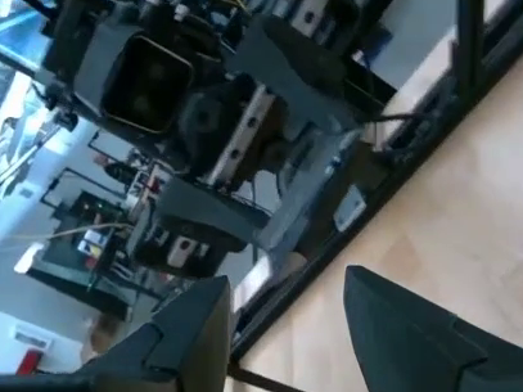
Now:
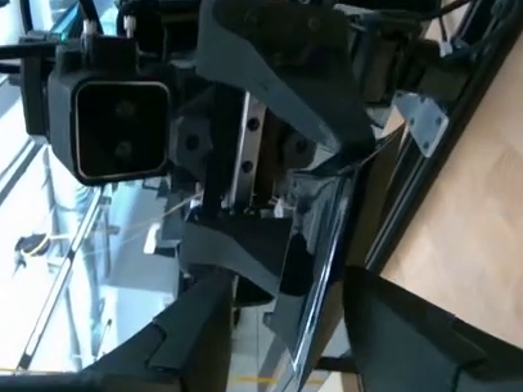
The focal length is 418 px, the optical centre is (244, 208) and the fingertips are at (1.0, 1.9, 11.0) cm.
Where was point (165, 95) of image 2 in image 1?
[188, 74]
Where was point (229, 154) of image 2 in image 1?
[221, 142]
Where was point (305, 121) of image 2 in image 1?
[317, 112]
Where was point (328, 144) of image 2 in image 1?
[331, 131]
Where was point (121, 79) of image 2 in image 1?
[164, 46]
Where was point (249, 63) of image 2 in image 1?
[280, 67]
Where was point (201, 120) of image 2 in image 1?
[215, 102]
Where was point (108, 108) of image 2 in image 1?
[145, 64]
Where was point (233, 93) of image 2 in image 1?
[239, 94]
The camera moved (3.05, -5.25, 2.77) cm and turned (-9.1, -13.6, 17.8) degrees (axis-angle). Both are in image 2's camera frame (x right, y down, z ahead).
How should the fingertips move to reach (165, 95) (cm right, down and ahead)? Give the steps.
Same point in image 1: (188, 74)
Lens distortion: small
Without the rotation = (188, 74) rotated by (9.1, 13.6, -17.8) degrees = (235, 10)
Parallax in y = 10 - 95 = -85 px
Pixels from centre = 10 - 208 = -198 px
Depth = (focal length * move down - pixels from centre * move ahead) / parallax = (418 * (-5.25) - (-198) * 2.77) / (-85) = (-2194.5 - (-548.46)) / (-85) = -1646.04 / (-85) = 19.4 cm
Right of the camera = (x - centre x) * depth / focal length = (165 - 244) * 19.4 / 418 = -3.7 cm
Down from the camera = (y - centre y) * depth / focal length = (95 - 208) * 19.4 / 418 = -5.2 cm
From the fingertips = (right, down, depth) - fingertips = (-3.7, -5.2, 19.4) - (1.0, 1.9, 11.0) = (-4.7, -7.1, 8.4) cm
Is that point where the fingertips would close? no
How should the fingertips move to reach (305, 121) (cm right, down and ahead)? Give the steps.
Same point in image 1: (317, 112)
Lens distortion: small
Without the rotation = (317, 112) rotated by (9.1, 13.6, -17.8) degrees = (382, -6)
Parallax in y = -6 - 121 = -127 px
Pixels from centre = -6 - 208 = -214 px
Depth = (focal length * move down - pixels from centre * move ahead) / parallax = (418 * (-5.25) - (-214) * 2.77) / (-127) = (-2194.5 - (-592.78)) / (-127) = -1601.72 / (-127) = 12.6 cm
Right of the camera = (x - centre x) * depth / focal length = (305 - 244) * 12.6 / 418 = 1.8 cm
Down from the camera = (y - centre y) * depth / focal length = (121 - 208) * 12.6 / 418 = -2.6 cm
From the fingertips = (right, down, depth) - fingertips = (1.8, -2.6, 12.6) - (1.0, 1.9, 11.0) = (0.8, -4.5, 1.6) cm
Is that point where the fingertips would close? no
